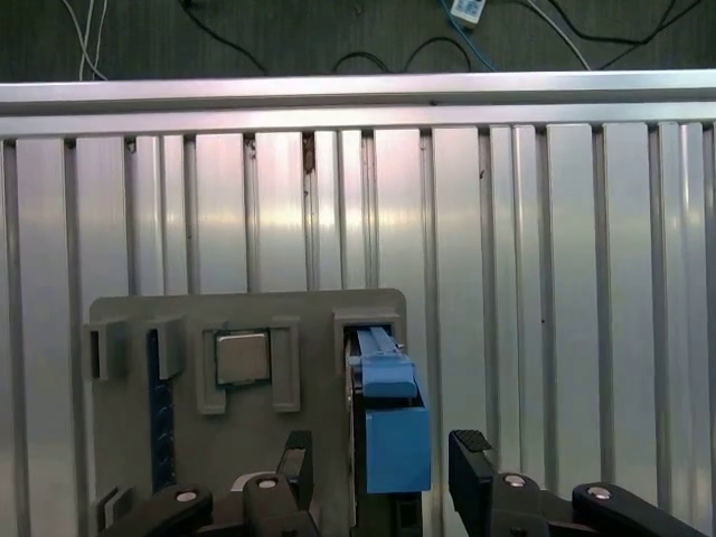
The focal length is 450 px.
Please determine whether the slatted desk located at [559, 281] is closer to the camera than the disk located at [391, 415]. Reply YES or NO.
NO

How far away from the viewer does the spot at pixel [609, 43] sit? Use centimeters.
117.6 centimeters from the camera.

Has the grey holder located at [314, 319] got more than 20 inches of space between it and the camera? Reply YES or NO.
NO

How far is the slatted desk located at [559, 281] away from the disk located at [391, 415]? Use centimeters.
Best guess: 21.4 centimeters.

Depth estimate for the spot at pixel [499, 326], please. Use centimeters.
30.4 centimeters or so.

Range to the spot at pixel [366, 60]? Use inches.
About 45.0 inches.

